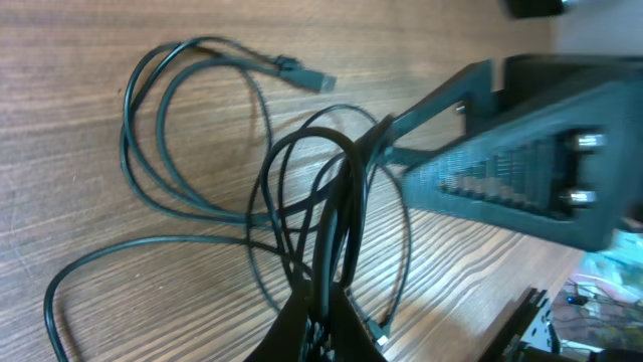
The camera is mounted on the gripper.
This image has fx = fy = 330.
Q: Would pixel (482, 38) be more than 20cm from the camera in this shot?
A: yes
